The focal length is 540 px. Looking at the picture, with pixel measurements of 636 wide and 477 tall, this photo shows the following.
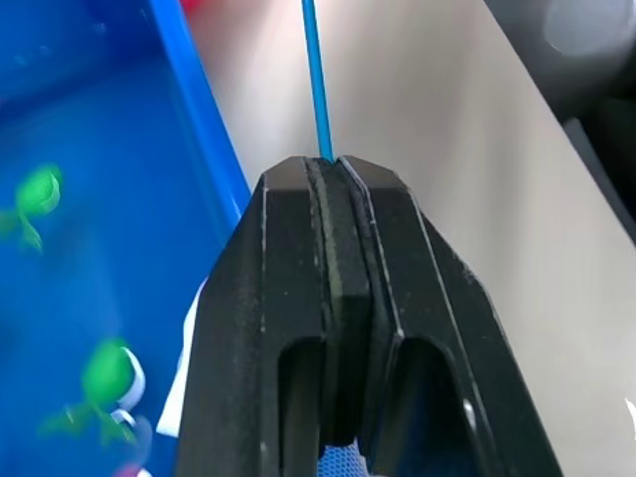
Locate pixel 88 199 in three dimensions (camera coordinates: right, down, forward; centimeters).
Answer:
(-10.5, -1.8, 23.8)

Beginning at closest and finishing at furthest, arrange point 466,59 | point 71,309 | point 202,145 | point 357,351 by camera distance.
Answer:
point 357,351 < point 202,145 < point 71,309 < point 466,59

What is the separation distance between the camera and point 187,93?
0.18 m

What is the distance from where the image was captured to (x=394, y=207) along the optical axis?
6.9cm

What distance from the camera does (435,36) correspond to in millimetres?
290

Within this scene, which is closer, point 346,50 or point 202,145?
point 202,145

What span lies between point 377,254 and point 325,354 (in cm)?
1.4

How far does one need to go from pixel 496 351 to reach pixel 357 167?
0.03 m

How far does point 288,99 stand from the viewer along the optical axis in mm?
277

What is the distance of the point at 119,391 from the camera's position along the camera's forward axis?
0.657ft

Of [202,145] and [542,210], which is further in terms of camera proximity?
[542,210]

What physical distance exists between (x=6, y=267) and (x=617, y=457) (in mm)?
253

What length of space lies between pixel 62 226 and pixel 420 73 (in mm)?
193

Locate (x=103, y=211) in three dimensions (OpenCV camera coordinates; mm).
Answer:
(-97, -12, 235)

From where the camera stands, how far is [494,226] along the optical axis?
24.1cm

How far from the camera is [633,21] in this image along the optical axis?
341 millimetres

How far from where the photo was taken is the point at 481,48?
28.3cm
